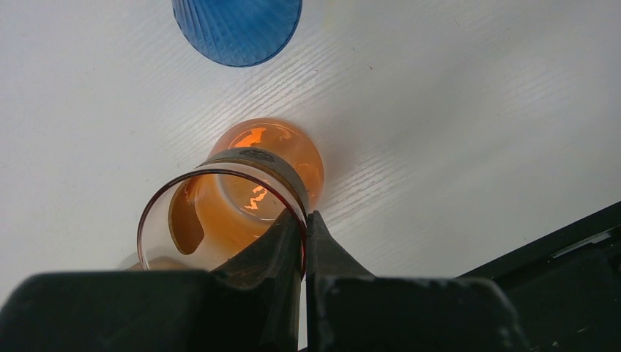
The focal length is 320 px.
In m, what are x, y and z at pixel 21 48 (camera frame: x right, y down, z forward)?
(-0.231, -0.103, 0.248)

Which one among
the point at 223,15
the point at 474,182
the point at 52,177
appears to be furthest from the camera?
the point at 52,177

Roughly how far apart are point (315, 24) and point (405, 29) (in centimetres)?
6.5

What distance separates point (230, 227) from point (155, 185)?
13.3 centimetres

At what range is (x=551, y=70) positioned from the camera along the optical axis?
22.9 cm

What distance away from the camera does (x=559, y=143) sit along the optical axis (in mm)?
241

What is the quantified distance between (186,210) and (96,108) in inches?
6.59

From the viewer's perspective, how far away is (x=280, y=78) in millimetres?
242

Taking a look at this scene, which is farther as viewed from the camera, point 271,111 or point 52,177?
point 52,177

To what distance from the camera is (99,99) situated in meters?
0.254

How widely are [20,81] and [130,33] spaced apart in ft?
0.338

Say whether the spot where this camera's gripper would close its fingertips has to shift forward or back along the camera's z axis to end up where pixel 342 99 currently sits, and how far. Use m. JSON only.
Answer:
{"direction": "forward", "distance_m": 0.093}

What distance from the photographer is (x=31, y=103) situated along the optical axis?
10.15 inches

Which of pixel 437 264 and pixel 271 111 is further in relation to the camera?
pixel 437 264

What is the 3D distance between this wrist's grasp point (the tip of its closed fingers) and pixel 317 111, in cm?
11.9

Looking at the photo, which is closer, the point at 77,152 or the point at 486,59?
the point at 486,59

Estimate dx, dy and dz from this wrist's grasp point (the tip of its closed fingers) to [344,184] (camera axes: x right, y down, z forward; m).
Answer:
(0.029, -0.013, 0.110)

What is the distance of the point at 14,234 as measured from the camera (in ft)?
0.947

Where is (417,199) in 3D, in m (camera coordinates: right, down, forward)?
(0.084, 0.016, 0.259)

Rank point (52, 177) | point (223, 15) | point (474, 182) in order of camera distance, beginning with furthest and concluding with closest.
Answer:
point (52, 177), point (474, 182), point (223, 15)

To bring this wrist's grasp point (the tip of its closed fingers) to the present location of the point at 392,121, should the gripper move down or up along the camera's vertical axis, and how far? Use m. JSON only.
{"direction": "up", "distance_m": 0.061}

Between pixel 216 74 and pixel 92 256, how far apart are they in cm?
20.4

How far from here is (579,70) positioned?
0.227 metres

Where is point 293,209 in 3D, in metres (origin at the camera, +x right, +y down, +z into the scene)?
(-0.009, 0.012, 0.133)

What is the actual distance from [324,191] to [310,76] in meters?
0.090

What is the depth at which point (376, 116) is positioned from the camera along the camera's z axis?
24.4 cm

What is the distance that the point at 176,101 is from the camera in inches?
9.86
